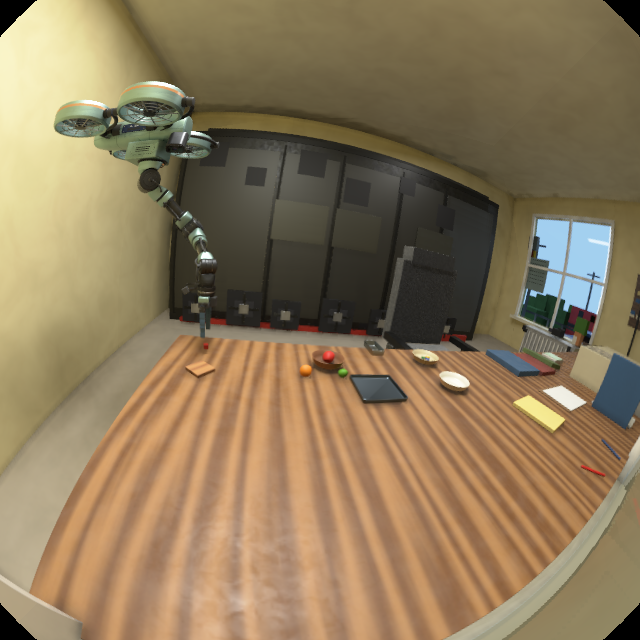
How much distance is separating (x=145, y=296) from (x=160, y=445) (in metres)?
3.029

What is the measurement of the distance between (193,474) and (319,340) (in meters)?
2.935

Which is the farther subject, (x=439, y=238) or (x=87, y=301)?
(x=439, y=238)

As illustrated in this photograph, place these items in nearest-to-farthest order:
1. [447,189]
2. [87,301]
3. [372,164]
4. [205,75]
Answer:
1. [87,301]
2. [205,75]
3. [372,164]
4. [447,189]

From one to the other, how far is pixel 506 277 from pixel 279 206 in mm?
4858

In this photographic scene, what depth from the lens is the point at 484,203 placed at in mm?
3521

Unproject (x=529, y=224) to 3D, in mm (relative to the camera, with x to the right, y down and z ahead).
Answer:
(4319, -1969, 3815)

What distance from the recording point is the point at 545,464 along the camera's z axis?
456mm

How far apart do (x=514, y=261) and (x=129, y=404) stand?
6.175 meters

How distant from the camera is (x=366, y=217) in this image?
3.255 metres

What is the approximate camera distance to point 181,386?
0.670m

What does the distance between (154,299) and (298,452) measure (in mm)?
3429

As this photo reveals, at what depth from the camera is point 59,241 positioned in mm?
1081

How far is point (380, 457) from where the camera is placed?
53.1 cm

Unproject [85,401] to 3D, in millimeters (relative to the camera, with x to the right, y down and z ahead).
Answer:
(-1759, 611, 1293)

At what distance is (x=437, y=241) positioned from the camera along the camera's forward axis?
139.45 inches

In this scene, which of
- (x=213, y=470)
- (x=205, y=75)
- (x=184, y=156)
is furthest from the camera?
(x=205, y=75)

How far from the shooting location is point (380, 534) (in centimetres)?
33.2

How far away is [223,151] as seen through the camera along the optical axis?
2.658m

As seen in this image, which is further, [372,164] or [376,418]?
[372,164]

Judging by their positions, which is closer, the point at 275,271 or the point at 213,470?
the point at 213,470

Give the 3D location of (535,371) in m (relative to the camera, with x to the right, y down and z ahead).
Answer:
(1.202, 0.287, 1.064)

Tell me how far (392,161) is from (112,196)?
3.459 meters
